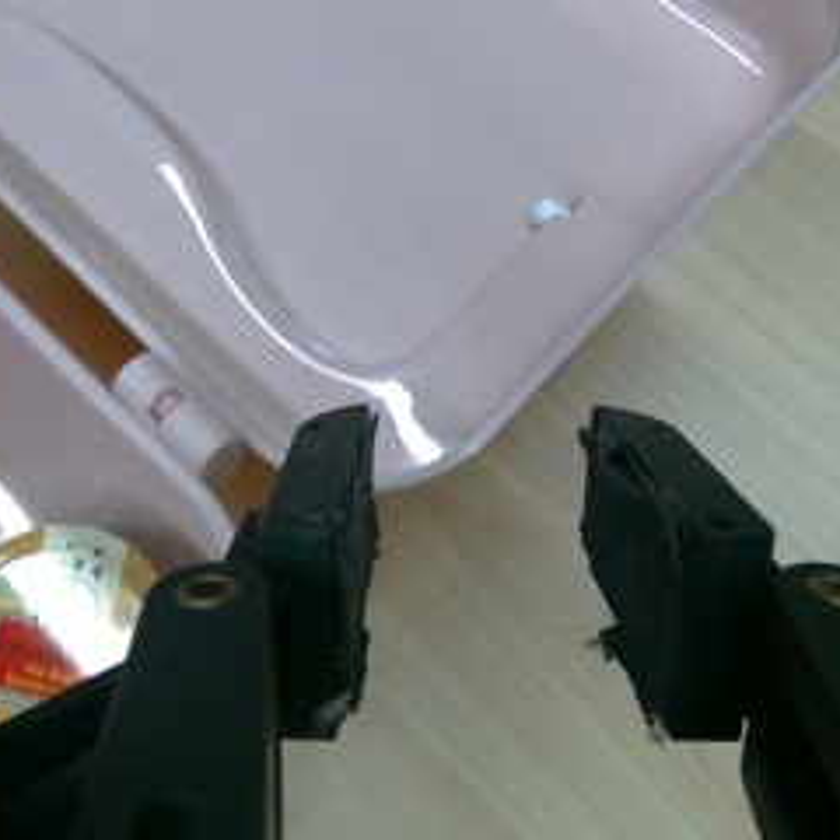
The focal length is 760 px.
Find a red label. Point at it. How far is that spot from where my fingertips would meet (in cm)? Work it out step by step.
Where the fingertips would meet: at (475, 463), depth: about 11.2 cm
Red label: at (26, 666), depth: about 20.5 cm
Ahead = object depth - fingertip depth = 20.5 - 11.2 = 9.3 cm
Right of the fingertips: about -11.4 cm
Down from the fingertips: about 6.1 cm
Distance = sqrt(ahead^2 + right^2 + down^2) = sqrt(9.3^2 + (-11.4)^2 + 6.1^2) = 15.9 cm
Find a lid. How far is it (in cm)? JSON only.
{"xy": [362, 190], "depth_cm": 16.0}
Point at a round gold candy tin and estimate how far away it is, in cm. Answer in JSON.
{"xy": [36, 621], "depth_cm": 20.8}
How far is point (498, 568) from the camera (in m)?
0.23
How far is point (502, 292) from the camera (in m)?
0.14
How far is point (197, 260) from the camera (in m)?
0.14
